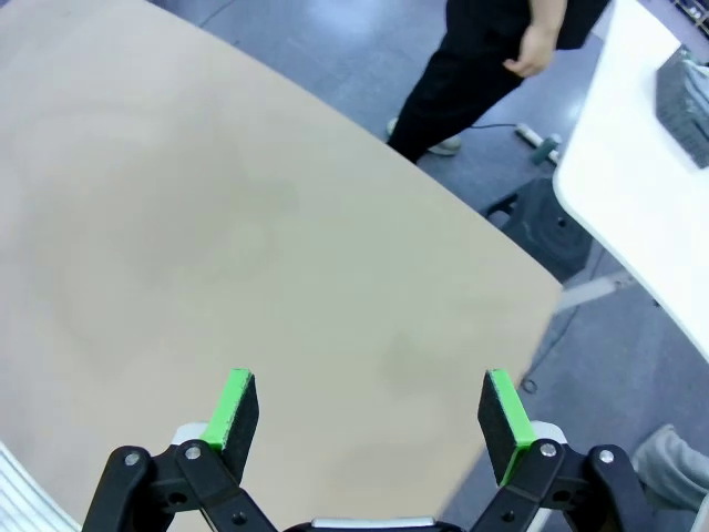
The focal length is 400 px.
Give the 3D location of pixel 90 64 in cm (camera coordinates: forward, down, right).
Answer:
(45.3, -31.7, -40.3)

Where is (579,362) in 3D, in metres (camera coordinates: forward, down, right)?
(1.477, 0.372, 0.936)

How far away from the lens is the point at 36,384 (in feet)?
1.108

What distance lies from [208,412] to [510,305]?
1.217ft

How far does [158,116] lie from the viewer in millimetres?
451

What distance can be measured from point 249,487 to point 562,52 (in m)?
2.818

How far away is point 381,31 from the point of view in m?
1.782

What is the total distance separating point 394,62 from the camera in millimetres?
1725

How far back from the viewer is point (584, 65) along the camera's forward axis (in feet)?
6.963

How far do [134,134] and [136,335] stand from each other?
0.255m

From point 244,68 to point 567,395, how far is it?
158.5cm

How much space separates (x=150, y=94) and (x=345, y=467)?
524mm

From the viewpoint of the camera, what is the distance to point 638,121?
677 mm

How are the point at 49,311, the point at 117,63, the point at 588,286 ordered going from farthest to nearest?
1. the point at 588,286
2. the point at 117,63
3. the point at 49,311

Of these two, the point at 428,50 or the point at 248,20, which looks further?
the point at 428,50

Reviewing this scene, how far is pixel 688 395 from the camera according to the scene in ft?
5.170

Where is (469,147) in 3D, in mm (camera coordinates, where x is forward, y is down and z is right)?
(1659, -553, 494)

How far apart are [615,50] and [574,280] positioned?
1.006 meters

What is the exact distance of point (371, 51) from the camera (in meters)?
1.721

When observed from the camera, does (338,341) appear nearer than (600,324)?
Yes

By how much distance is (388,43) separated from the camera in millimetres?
1761

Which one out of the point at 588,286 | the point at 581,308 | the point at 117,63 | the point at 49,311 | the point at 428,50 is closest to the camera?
the point at 49,311
